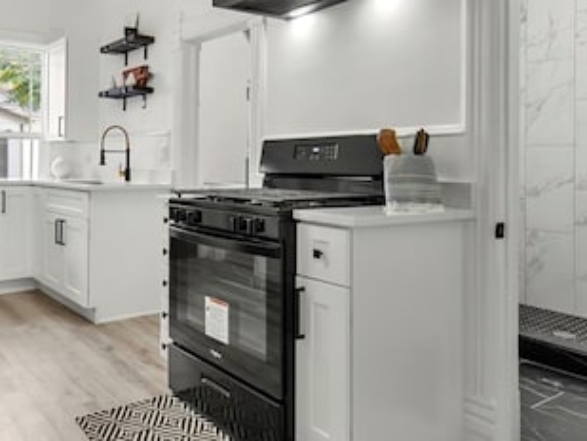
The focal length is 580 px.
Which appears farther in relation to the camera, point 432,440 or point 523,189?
point 523,189

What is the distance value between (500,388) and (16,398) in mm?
1976

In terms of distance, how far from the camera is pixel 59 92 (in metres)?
4.96

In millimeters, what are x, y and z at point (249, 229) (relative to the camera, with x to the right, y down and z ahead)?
(-169, 28, 2125)

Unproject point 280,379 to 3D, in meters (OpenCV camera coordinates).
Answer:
(-0.06, 0.54, 2.08)

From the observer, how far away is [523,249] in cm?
427

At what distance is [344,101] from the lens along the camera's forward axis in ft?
9.10

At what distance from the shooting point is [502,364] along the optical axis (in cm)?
237

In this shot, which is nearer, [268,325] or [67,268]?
[268,325]

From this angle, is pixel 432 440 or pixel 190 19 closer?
pixel 432 440

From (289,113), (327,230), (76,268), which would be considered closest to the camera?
(327,230)

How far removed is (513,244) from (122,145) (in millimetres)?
3237

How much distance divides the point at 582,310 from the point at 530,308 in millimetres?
281

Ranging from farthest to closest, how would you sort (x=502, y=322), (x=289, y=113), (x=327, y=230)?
(x=289, y=113) > (x=502, y=322) > (x=327, y=230)

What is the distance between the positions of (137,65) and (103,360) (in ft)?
7.90

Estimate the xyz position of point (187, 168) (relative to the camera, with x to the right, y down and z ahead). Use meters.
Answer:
(-0.76, -0.37, 3.98)

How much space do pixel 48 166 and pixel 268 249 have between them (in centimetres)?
387

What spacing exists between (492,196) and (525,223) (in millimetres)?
2107

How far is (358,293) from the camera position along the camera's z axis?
6.30 ft

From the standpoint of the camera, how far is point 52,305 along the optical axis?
4.10 metres

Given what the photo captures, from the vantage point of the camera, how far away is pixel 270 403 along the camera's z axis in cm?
213

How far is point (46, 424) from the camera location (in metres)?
2.27

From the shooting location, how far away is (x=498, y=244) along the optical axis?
2.35 m
